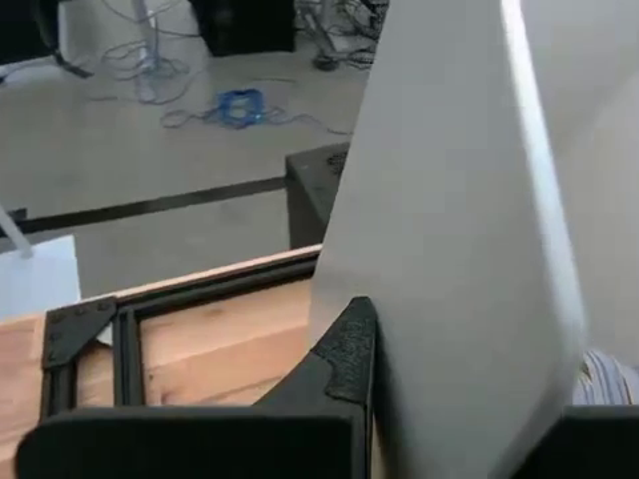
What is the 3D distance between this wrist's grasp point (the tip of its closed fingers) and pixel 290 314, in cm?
33.4

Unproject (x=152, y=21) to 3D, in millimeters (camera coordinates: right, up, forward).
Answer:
(-945, 1234, 2490)

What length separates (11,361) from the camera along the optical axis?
0.40 m

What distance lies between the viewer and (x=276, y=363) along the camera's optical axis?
1.312 feet

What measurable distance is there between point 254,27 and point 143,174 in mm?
1075

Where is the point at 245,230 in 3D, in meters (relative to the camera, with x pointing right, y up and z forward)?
(-0.253, 0.029, 1.507)

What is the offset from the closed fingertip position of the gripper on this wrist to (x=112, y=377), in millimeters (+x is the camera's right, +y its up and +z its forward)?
(-199, -102, 279)

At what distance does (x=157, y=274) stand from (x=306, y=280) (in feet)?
3.45

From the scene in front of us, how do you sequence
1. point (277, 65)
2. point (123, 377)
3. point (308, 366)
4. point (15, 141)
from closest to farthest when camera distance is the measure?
point (308, 366), point (123, 377), point (15, 141), point (277, 65)

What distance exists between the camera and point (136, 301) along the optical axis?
1.416ft

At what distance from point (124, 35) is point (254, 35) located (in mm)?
783

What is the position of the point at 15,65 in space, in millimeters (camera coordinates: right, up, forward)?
(-1522, 870, 2228)

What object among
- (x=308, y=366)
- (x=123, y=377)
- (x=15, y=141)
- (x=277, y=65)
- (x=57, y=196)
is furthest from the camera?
(x=277, y=65)

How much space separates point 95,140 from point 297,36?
4.181 feet

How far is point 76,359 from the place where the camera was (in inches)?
15.35

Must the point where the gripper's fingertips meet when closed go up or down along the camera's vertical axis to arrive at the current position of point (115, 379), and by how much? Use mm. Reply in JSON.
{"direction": "down", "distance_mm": 101}

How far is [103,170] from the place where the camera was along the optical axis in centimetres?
171.6

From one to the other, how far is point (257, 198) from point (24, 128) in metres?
1.12

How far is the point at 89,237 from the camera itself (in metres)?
1.49

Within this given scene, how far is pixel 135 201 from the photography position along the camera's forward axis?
1.60m

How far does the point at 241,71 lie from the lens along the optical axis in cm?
221.2

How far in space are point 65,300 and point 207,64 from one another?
1.45 meters

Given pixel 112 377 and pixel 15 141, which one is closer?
pixel 112 377

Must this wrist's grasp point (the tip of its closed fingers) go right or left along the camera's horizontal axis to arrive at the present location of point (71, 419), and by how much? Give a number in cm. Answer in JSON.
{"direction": "left", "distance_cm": 3.6}

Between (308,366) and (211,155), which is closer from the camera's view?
(308,366)

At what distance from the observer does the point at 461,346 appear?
2.38 inches
